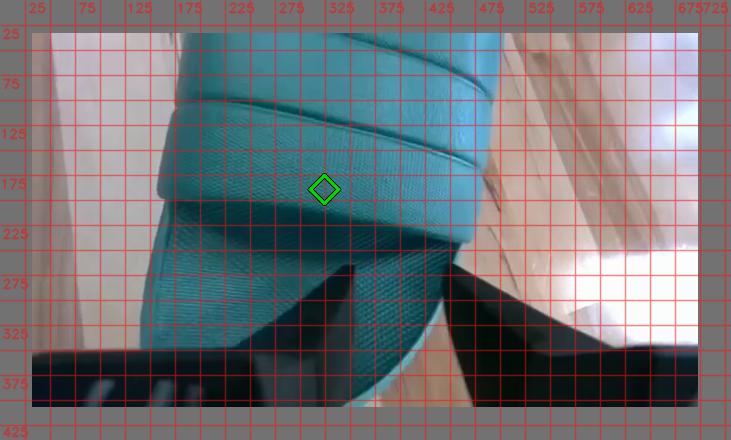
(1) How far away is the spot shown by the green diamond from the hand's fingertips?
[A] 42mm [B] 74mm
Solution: A
